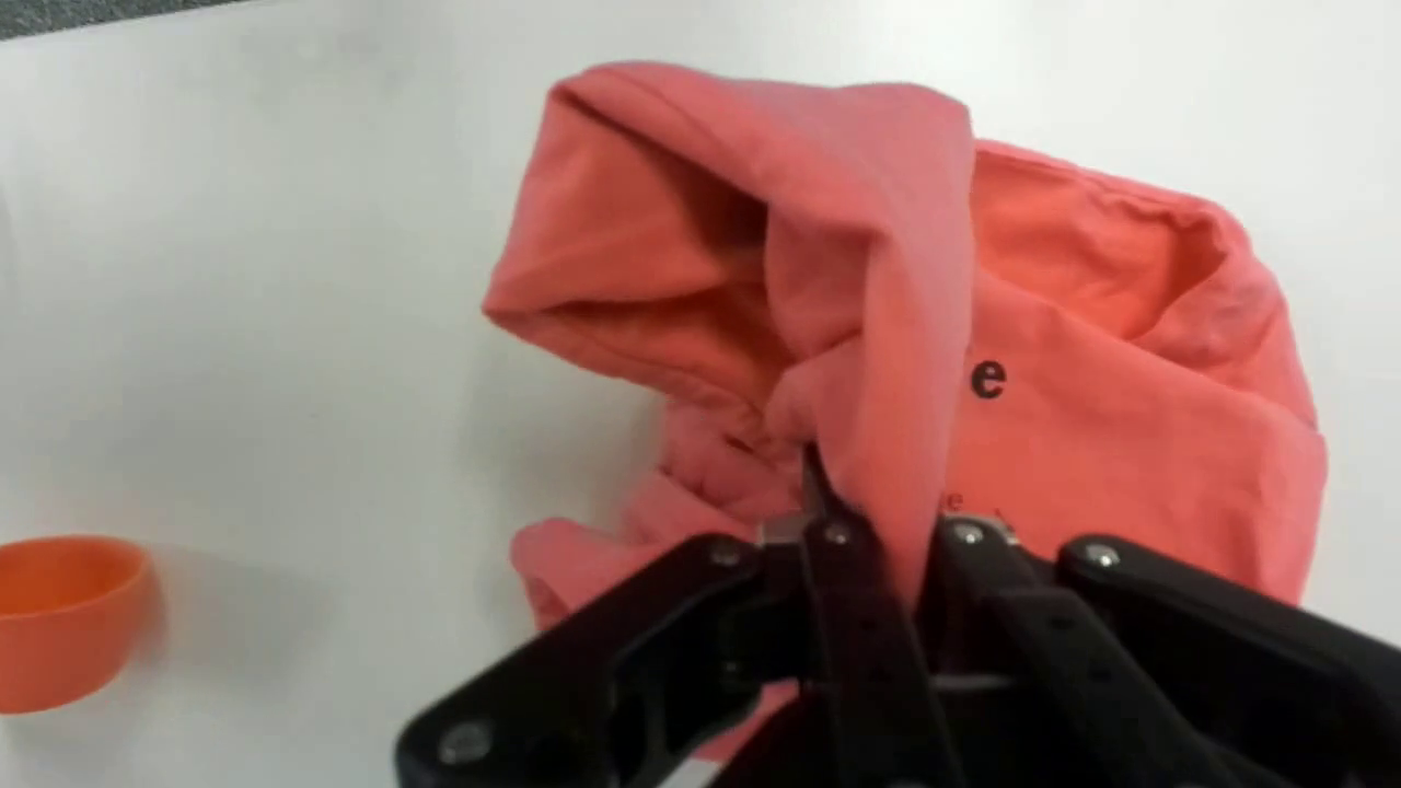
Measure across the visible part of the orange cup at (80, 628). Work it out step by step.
Physical size ≈ 5.9 cm
Endpoints: (80, 535), (80, 698)
Size in the image = 698 − 535 = 163 px
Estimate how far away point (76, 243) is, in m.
0.30
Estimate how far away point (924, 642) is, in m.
0.13
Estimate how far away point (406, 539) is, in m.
0.31
